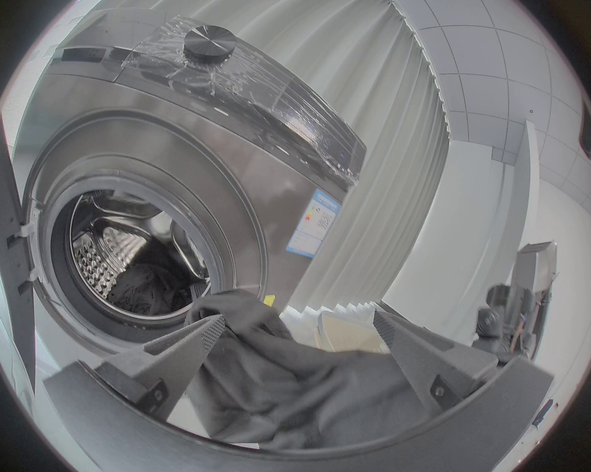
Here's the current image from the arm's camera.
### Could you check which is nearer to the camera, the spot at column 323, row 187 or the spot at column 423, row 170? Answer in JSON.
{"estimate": "spot at column 323, row 187"}

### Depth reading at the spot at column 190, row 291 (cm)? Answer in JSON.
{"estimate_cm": 44}

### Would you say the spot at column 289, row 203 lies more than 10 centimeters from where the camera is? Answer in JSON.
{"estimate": true}

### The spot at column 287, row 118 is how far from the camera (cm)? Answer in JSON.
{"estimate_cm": 17}

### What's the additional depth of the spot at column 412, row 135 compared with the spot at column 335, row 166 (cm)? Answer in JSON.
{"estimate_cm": 77}

